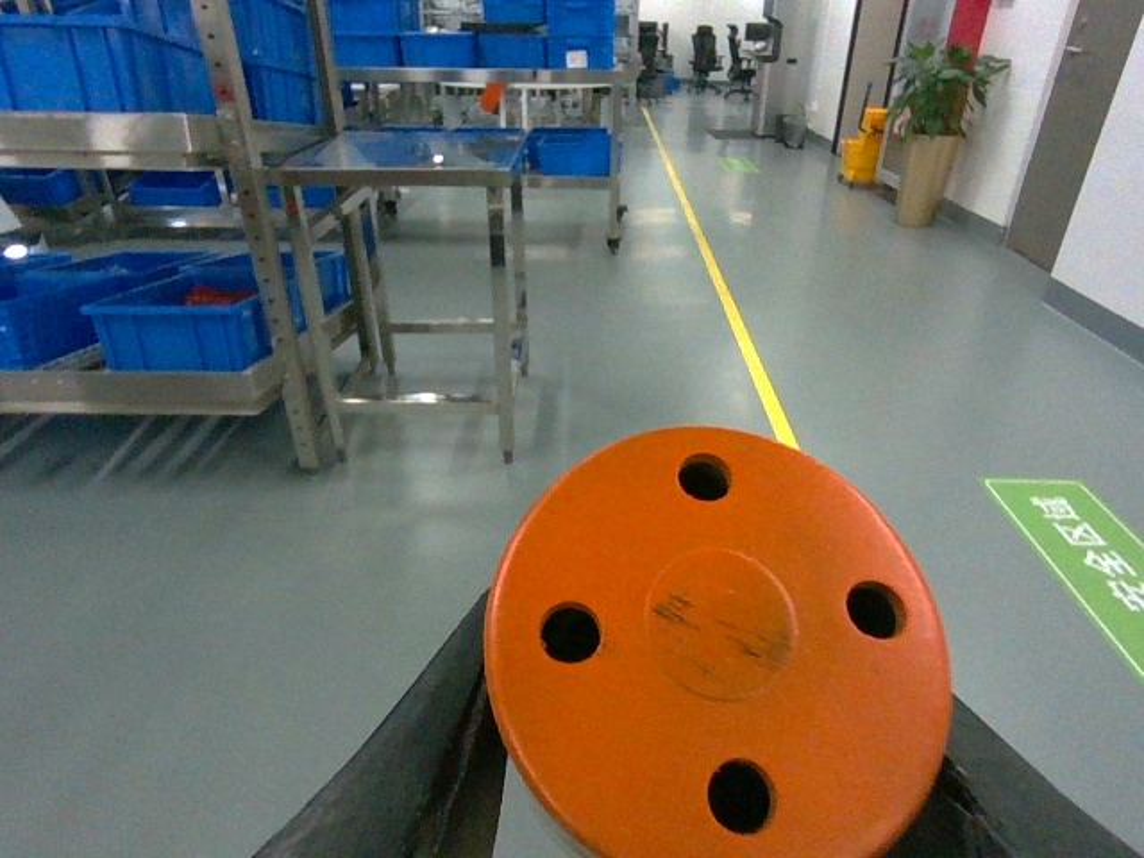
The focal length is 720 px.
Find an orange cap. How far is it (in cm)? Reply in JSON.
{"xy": [717, 660], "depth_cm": 6.6}
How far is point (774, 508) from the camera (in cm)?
7.0
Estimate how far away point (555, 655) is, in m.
0.07
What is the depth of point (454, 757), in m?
0.07
